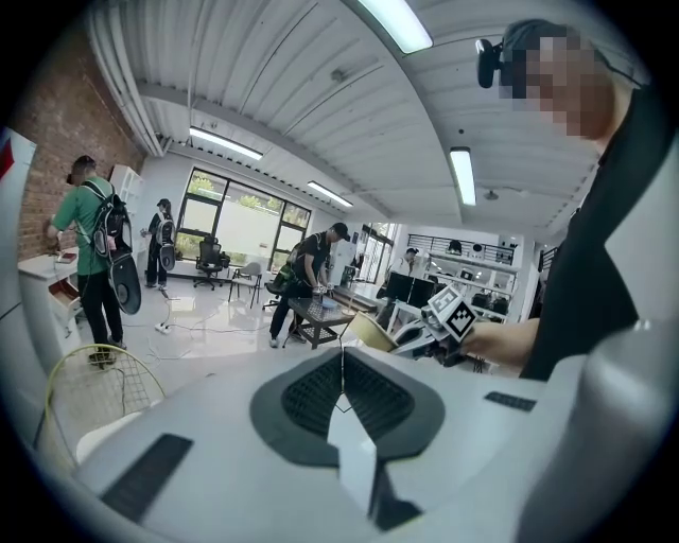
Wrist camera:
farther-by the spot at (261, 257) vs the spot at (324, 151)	1.49 meters
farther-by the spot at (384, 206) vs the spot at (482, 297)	1.44 meters
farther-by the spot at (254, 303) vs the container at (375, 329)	2.55 meters
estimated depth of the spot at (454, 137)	1.25 meters
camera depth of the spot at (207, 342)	1.44 meters
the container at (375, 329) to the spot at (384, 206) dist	4.14 meters
